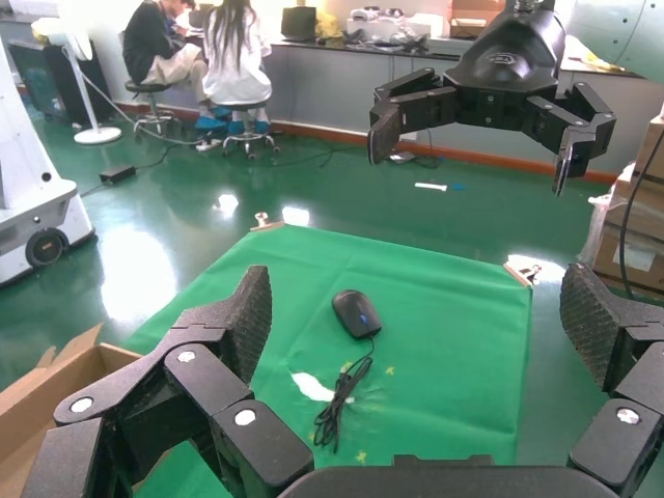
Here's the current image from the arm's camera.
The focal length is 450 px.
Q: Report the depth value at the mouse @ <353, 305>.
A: 72.4cm.
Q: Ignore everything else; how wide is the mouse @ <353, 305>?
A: 5.8cm.
